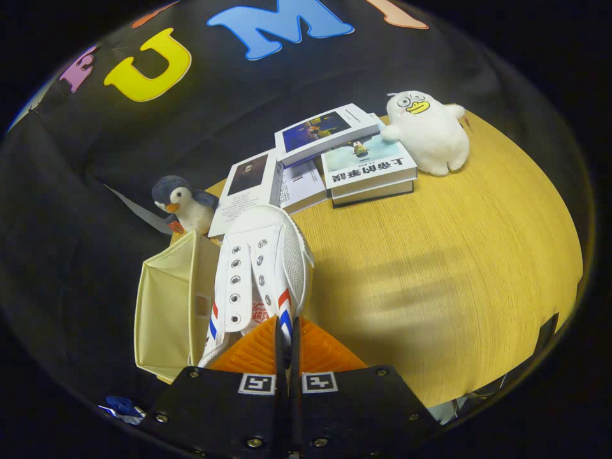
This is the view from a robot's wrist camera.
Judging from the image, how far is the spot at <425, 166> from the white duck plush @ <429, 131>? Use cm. 8.4
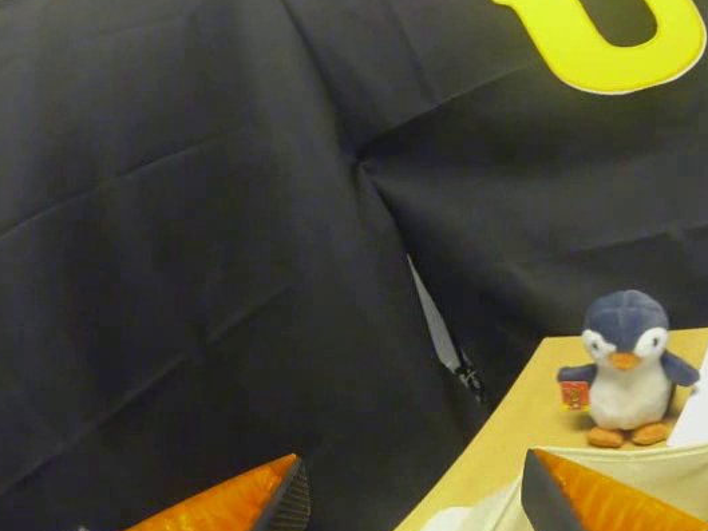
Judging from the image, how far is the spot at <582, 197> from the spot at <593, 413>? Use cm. 45.8
